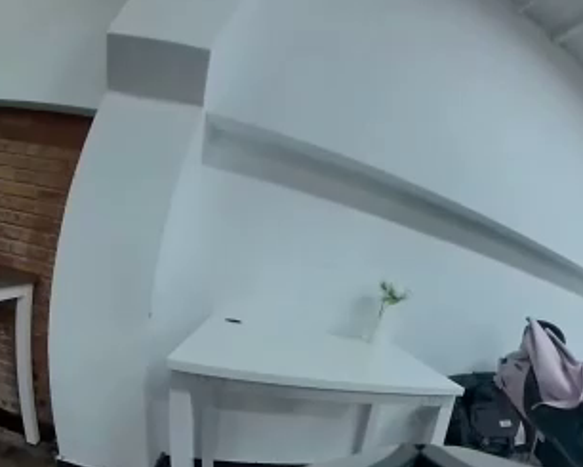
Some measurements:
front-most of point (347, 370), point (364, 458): point (364, 458)
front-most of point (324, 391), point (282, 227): point (324, 391)
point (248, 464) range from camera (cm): 111.0
